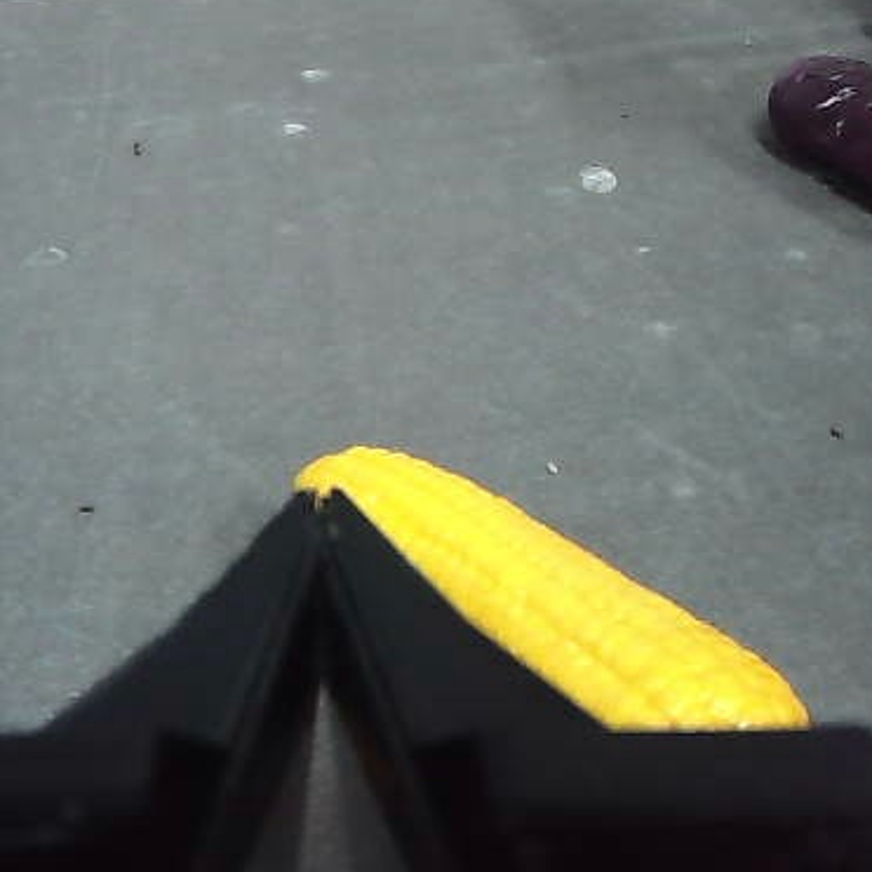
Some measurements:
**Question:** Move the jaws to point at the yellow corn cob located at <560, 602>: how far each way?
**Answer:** right 47 mm; down 59 mm

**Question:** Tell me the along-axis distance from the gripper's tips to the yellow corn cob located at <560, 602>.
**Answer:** 74 mm

